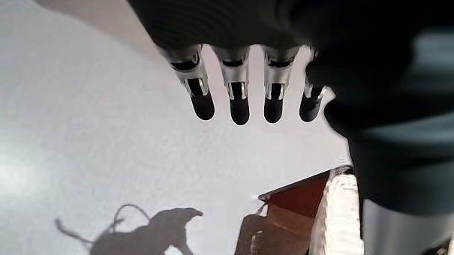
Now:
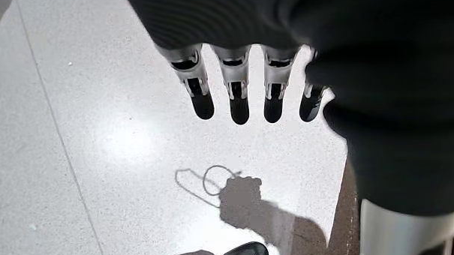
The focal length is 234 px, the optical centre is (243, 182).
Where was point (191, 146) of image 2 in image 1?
[52, 209]
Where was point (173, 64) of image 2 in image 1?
on the gripper
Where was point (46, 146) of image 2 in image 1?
out of view
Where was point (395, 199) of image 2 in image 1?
on the gripper
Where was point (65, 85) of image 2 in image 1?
out of view
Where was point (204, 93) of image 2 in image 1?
on the gripper
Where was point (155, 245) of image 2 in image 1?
out of view
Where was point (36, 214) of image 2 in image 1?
out of view
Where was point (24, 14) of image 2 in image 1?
out of view
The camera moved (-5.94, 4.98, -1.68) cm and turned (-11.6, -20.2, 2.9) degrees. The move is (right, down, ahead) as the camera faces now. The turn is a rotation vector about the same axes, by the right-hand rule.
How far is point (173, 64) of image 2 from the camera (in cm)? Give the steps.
In image 1: it moves with the camera, so can't triangulate
Depth ~ 11.6 cm
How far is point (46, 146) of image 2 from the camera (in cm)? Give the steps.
In image 1: out of view, so can't triangulate
Depth ~ 54.6 cm
